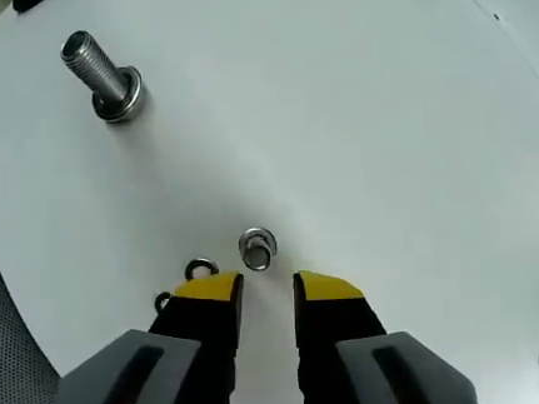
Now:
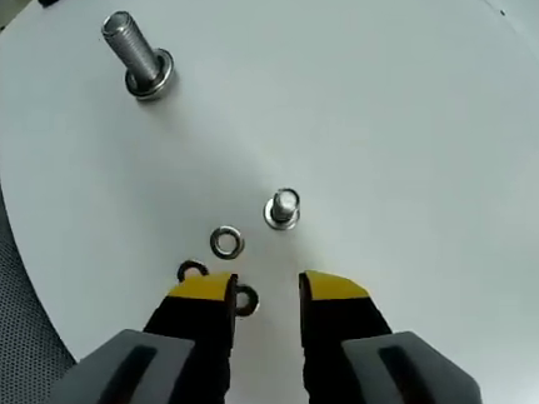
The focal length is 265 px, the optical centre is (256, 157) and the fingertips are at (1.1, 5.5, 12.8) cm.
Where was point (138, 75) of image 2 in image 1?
[105, 97]
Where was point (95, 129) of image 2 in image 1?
[67, 152]
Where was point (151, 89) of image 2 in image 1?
[121, 111]
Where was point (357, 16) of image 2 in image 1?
[346, 20]
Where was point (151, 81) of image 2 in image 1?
[120, 102]
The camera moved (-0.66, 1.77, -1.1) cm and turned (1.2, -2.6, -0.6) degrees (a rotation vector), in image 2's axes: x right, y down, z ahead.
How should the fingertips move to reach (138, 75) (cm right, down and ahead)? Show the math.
Match in image 1: (105, 97)
Lens distortion: significant, but it mostly cancels in the depth
Corrected for the turn = (105, 97) rotated by (-1.2, 2.6, 0.6) degrees = (122, 103)
Disparity in y = 103 - 75 = 28 px
Pixels from centre = 103 - 157 = -54 px
Depth = (focal length · move down - pixels from centre · move ahead) / disparity = (265 · 1.77 - (-54) · (-1.1)) / 28 = (469.05 - 59.4) / 28 = 409.65 / 28 = 14.6 cm
Right of the camera ≈ -7.3 cm
Down from the camera ≈ -5.1 cm
Offset = (right, down, depth) - fingertips = (-7.3, -5.1, 14.6) - (1.1, 5.5, 12.8) = (-8.4, -10.6, 1.8) cm
Between the fingers? no
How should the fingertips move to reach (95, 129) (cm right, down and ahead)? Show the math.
Match in image 1: (67, 152)
Lens distortion: too large to triangulate
Depth ≈ 16.8 cm
Right of the camera ≈ -11.8 cm
Down from the camera ≈ -2.1 cm
Offset = (right, down, depth) - fingertips = (-11.8, -2.1, 16.8) - (1.1, 5.5, 12.8) = (-12.9, -7.6, 4.0) cm
Between the fingers? no
